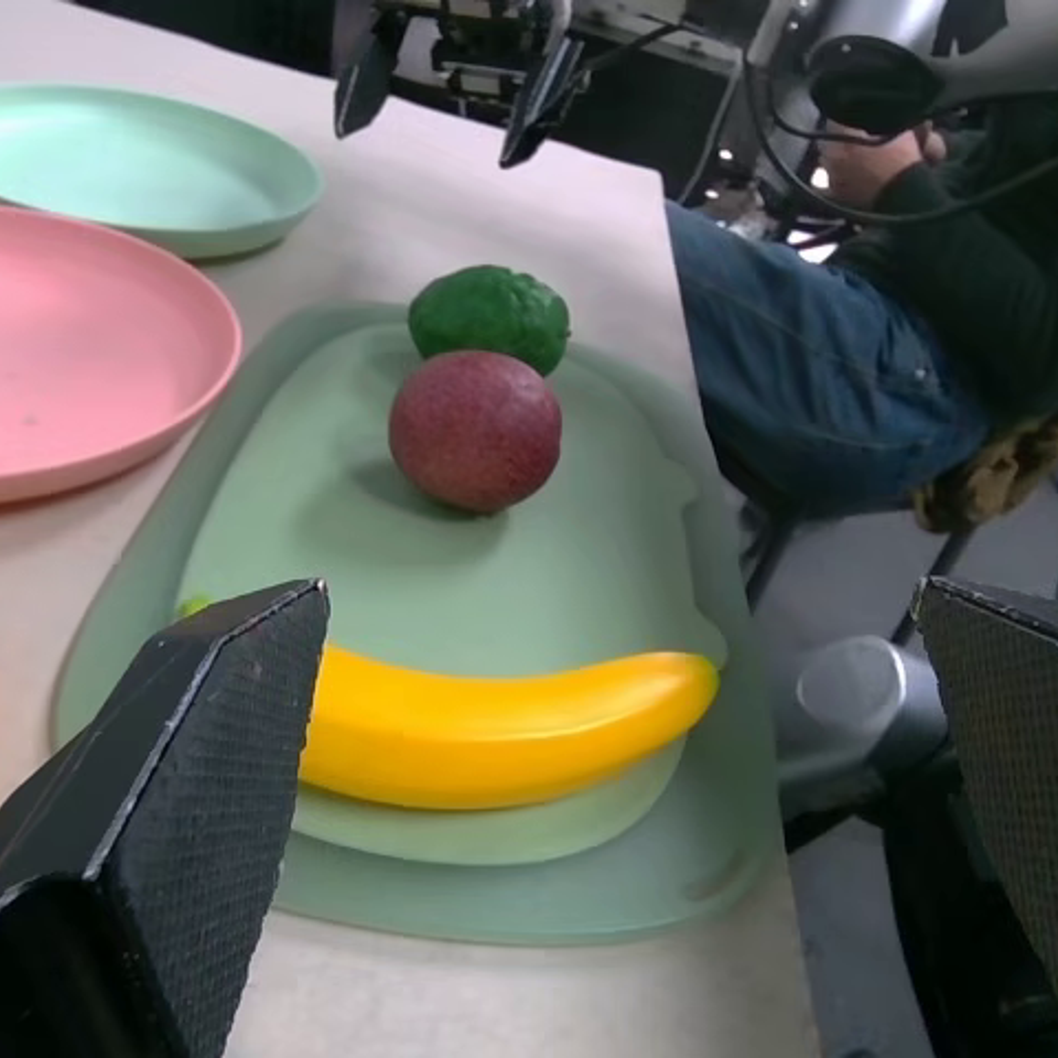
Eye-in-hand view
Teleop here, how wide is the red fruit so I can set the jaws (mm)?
About 60 mm.
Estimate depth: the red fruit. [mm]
Looks like 298 mm.
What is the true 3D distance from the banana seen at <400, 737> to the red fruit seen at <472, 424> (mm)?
It comes to 127 mm.
